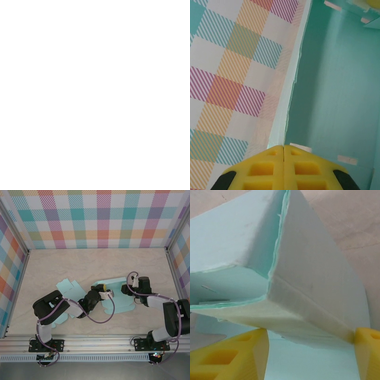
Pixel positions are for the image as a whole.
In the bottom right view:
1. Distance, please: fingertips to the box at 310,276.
Around 40mm to the box at 310,276.
